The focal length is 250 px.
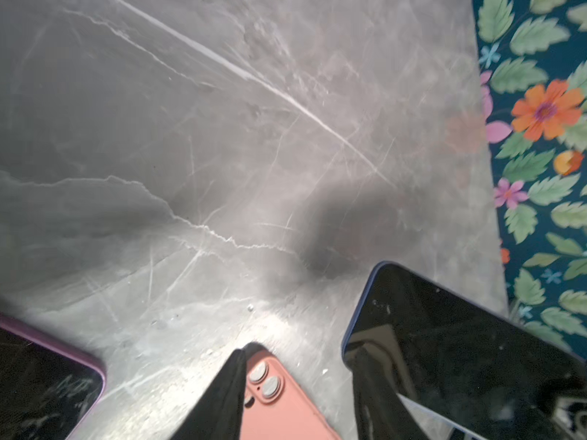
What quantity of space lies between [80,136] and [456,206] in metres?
0.425

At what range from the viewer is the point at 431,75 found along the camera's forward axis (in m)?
0.319

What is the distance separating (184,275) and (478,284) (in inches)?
18.28

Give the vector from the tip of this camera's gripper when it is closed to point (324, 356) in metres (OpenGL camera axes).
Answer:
(0.026, -0.063, -0.123)

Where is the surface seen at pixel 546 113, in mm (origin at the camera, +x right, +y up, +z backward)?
(430, 169, -402)

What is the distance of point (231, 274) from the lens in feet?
0.559

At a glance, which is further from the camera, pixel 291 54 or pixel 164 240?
pixel 291 54

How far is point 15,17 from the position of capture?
116mm

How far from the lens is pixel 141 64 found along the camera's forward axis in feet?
0.467

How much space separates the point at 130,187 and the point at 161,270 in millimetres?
47

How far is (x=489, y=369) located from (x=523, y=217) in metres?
0.491

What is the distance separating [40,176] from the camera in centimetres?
12.0

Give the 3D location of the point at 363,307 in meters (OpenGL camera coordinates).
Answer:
(0.040, -0.047, -0.139)

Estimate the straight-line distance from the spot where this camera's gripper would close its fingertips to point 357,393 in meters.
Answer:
0.023

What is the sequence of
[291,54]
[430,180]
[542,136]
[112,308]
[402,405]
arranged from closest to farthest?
[402,405] → [112,308] → [291,54] → [430,180] → [542,136]

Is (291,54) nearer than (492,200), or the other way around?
(291,54)

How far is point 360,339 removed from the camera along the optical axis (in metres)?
0.137

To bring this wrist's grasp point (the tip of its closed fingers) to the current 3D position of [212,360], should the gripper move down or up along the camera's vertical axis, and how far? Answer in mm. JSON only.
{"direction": "down", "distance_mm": 36}

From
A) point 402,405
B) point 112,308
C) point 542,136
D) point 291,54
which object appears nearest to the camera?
point 402,405

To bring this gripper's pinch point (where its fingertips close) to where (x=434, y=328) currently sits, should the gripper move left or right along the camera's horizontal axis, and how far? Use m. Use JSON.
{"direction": "right", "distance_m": 0.079}

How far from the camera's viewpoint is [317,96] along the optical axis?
0.697ft

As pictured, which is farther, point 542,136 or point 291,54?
point 542,136

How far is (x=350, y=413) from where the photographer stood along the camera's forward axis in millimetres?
235

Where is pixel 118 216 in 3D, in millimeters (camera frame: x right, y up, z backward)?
(-95, 2, -136)

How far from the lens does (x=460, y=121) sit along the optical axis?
0.365 metres

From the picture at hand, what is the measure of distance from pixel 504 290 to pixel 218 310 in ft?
1.877

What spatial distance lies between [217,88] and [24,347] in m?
0.161
